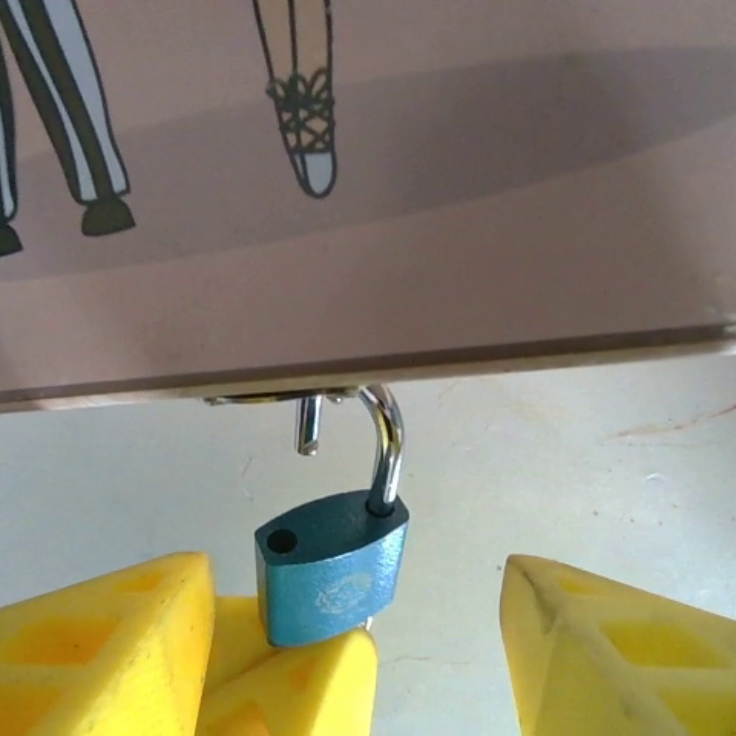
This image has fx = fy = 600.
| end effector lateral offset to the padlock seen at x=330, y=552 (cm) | 0.5 left |
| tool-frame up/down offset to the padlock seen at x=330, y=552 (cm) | 0.1 up |
